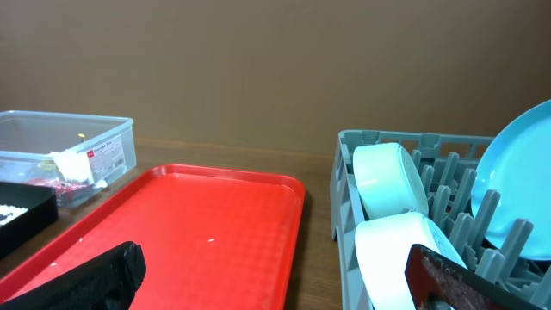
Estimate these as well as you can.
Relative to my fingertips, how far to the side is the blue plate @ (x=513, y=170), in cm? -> Right: 31.4 cm.
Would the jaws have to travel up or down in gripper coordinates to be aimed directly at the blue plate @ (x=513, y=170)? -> Down.
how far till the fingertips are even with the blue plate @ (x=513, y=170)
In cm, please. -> About 25.1 cm.
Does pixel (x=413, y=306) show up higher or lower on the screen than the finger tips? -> Lower.
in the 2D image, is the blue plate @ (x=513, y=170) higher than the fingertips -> Yes.
